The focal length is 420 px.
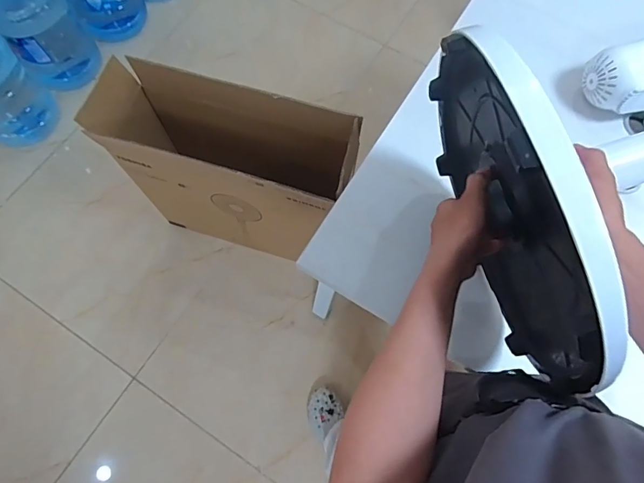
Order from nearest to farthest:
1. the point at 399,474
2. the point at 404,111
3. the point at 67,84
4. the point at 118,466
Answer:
the point at 399,474
the point at 404,111
the point at 118,466
the point at 67,84

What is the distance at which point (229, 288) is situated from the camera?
4.586ft

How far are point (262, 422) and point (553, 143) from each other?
121.9 cm

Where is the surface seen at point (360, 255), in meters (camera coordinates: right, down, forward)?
(0.064, 0.023, 0.688)

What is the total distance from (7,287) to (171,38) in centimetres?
124.3

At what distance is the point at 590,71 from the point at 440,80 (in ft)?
1.25

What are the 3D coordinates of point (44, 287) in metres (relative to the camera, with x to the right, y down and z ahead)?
(-0.940, 0.155, 1.427)

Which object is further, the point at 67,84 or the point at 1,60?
the point at 67,84

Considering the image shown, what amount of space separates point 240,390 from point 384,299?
82.5cm

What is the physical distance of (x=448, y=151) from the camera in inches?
25.84

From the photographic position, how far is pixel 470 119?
533 millimetres

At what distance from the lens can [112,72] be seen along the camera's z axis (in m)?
1.03

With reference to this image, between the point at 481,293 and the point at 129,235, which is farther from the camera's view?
the point at 129,235

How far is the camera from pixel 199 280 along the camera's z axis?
140.8cm

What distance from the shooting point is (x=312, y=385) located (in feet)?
4.34

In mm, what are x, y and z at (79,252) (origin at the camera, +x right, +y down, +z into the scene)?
(-874, 40, 1523)

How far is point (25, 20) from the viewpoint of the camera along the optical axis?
135.6 centimetres

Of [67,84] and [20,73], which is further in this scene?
[67,84]

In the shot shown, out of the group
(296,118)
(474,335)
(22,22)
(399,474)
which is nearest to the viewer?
(399,474)

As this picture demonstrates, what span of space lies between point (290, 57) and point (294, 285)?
3.133 feet

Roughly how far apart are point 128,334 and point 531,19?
1.40 meters

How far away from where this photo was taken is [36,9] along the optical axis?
1360 millimetres

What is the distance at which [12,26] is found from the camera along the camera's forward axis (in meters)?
1.33
